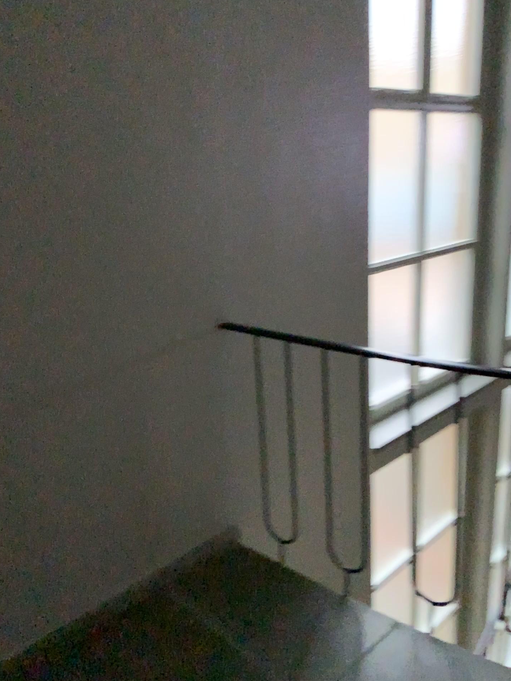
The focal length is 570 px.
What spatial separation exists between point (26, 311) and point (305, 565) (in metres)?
1.63

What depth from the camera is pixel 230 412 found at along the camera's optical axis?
221 centimetres

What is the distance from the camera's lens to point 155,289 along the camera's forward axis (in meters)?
1.87

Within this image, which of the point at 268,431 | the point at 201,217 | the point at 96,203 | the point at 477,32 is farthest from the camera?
the point at 477,32

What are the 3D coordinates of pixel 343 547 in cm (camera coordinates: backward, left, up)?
(-221, -34, -80)

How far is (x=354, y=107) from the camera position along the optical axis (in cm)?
240

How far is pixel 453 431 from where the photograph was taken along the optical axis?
169 inches

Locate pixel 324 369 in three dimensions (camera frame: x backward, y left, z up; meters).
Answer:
(-2.02, -0.24, -0.10)

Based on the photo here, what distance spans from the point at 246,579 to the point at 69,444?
84cm

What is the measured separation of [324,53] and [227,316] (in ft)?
3.61

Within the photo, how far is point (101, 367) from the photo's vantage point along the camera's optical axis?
1.79 meters

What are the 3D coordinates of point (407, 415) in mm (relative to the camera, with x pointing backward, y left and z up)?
(-3292, -875, -431)

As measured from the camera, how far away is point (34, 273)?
1.59 m

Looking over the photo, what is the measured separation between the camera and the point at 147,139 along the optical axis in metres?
1.76

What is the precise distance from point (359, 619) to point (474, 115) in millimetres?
3294

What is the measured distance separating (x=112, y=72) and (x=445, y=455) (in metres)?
3.58

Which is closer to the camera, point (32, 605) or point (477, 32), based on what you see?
point (32, 605)

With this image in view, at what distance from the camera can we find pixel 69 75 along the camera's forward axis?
1563 millimetres

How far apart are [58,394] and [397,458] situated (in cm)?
223

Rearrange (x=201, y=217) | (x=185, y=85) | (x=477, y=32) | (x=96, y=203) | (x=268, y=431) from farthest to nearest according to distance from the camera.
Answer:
(x=477, y=32) > (x=268, y=431) > (x=201, y=217) > (x=185, y=85) > (x=96, y=203)

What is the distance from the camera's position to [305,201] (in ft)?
7.53

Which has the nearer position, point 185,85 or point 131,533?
point 185,85

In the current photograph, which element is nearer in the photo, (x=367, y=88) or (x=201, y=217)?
(x=201, y=217)
